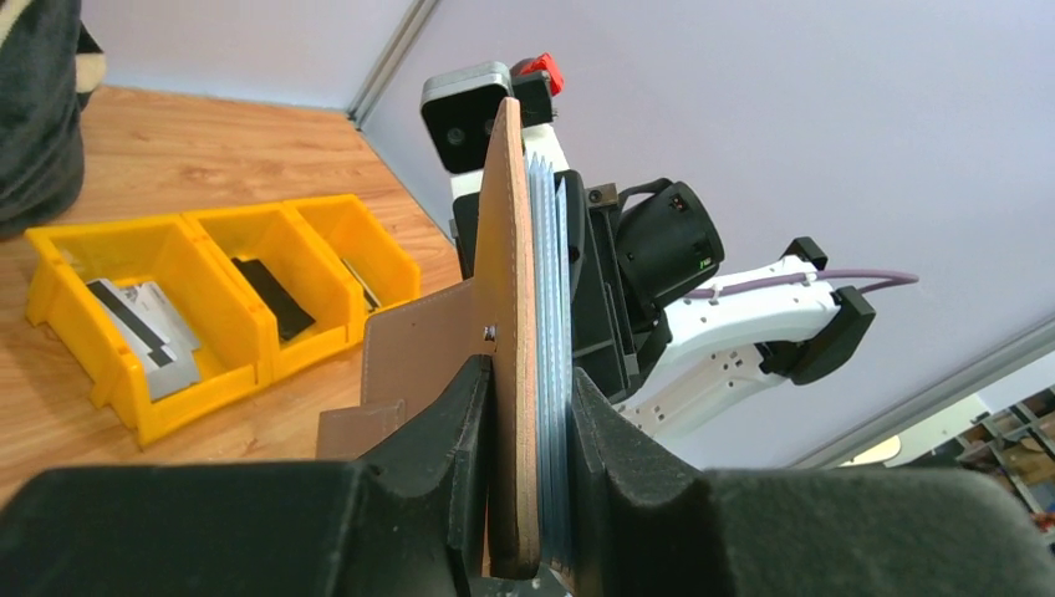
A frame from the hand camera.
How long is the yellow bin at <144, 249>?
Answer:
0.19 m
